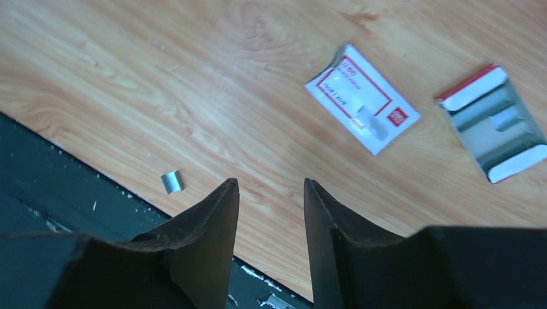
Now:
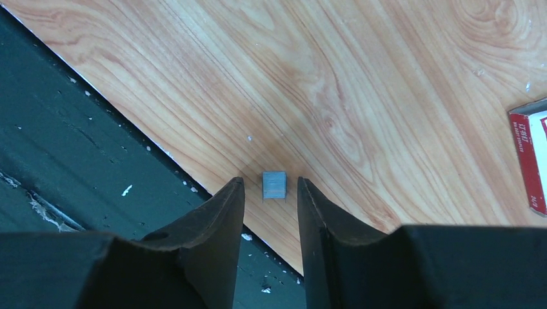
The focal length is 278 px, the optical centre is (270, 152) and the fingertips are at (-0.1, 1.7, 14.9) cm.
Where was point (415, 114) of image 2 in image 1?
[240, 108]
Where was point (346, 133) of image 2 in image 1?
[203, 134]
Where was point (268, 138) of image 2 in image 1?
[158, 151]
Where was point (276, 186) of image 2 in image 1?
[174, 182]
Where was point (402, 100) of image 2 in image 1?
[227, 102]
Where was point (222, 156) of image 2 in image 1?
[138, 170]
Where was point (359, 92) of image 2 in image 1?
[198, 106]
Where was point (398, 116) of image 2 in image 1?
[230, 113]
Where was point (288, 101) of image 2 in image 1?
[160, 125]
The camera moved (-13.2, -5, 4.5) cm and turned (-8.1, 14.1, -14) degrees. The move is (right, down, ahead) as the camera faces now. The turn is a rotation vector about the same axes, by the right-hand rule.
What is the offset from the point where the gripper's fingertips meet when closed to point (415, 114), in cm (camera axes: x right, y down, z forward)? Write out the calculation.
Same point in image 1: (240, 108)
Lens distortion: small
With the camera's turn undone = (240, 108) rotated by (8.1, -14.1, 14) degrees = (184, 48)
Shift in x = 184 - 415 = -231 px
Pixels from centre = 184 - 270 = -86 px
Depth = (focal length × move right - pixels from centre × move ahead) / shift = (278 × (-13.2) - (-86) × 4.5) / (-231) = (-3669.6 - (-387)) / (-231) = -3282.6 / (-231) = 14.2 cm
Right of the camera = (x - centre x) × depth / focal length = (415 - 270) × 14.2 / 278 = 7.4 cm
Down from the camera = (y - centre y) × depth / focal length = (114 - 152) × 14.2 / 278 = -1.9 cm
From the fingertips = (right, down, depth) - fingertips = (7.4, -1.9, 14.2) - (-0.1, 1.7, 14.9) = (7.5, -3.6, -0.7) cm
Between the fingers? no
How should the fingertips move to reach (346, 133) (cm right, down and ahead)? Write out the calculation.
Same point in image 1: (203, 134)
Lens distortion: small
With the camera's turn undone = (203, 134) rotated by (8.1, -14.1, 14) degrees = (135, 64)
Shift in x = 135 - 346 = -211 px
Pixels from centre = 135 - 270 = -135 px
Depth = (focal length × move right - pixels from centre × move ahead) / shift = (278 × (-13.2) - (-135) × 4.5) / (-211) = (-3669.6 - (-607.5)) / (-211) = -3062.1 / (-211) = 14.5 cm
Right of the camera = (x - centre x) × depth / focal length = (346 - 270) × 14.5 / 278 = 4.0 cm
Down from the camera = (y - centre y) × depth / focal length = (133 - 152) × 14.5 / 278 = -1.0 cm
From the fingertips = (right, down, depth) - fingertips = (4.0, -1.0, 14.5) - (-0.1, 1.7, 14.9) = (4.1, -2.7, -0.4) cm
Between the fingers? no
